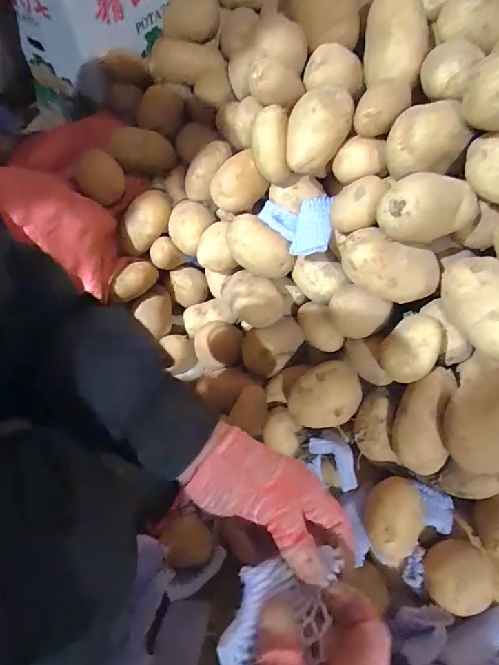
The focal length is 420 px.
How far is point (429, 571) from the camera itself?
0.504 meters

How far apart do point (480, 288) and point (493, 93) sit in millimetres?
203

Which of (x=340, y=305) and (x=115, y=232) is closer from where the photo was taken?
(x=340, y=305)

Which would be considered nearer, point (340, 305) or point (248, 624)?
point (248, 624)

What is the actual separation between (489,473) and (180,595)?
0.405 meters

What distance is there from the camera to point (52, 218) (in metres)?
0.581

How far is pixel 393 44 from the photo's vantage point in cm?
55.0

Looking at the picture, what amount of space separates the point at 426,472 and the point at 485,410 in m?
0.118

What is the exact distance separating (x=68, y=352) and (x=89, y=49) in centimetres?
69.7

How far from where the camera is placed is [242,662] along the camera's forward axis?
25.7 centimetres

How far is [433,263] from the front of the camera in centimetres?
52.3

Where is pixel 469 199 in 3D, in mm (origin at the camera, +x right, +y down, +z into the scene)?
(260, -157, 499)

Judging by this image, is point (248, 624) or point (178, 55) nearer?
point (248, 624)

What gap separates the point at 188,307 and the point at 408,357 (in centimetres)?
36.9

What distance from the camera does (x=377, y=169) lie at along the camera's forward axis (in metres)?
0.560

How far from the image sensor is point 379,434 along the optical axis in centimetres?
55.4

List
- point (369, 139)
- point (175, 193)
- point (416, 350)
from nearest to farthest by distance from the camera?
point (416, 350) < point (369, 139) < point (175, 193)

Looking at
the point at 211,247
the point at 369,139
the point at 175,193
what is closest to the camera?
the point at 369,139

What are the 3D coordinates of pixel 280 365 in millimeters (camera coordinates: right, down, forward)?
(47, 51, 648)

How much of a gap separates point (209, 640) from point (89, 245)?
1.870ft

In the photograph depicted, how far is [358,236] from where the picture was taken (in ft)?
1.712

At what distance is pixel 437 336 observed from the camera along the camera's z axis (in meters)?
0.510

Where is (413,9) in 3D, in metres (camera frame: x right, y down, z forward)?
(0.214, -0.421, 0.549)
